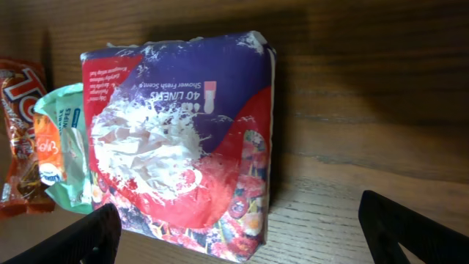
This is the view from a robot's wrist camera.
If the packet @ (25,198) stays put and the wrapper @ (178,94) is nudged so they separate, which way is the wrapper nudged, right or left, as the camera sees it?

right

Along the camera's left-right direction, which way would the packet @ (25,198) have to move to get farther from the wrapper: left or right?

left

If the camera faces along -z, as in OpenGL, which would have the larger z coordinate, the wrapper or the packet @ (25,198)?

the wrapper

If the camera may only move in a straight line, which of the packet @ (25,198) or the wrapper is the longer trip to bump?

the packet

With a dark bar growing down from the image's top, would the wrapper stay uncovered longer than the packet @ (25,198)?

no

